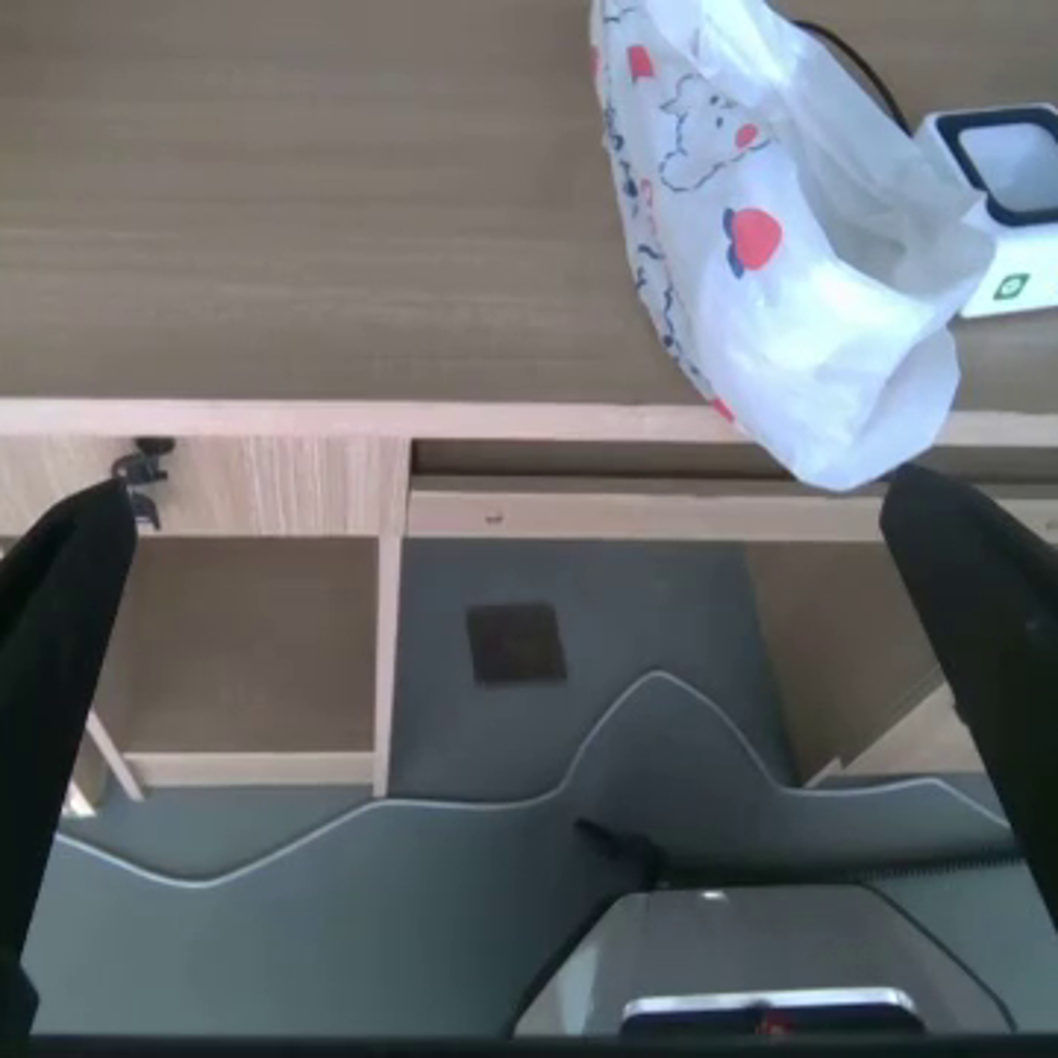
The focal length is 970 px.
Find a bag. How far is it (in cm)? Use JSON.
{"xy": [809, 260], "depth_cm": 39.5}
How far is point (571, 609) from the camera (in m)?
1.22
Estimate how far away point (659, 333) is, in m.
0.54
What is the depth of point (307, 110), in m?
0.63
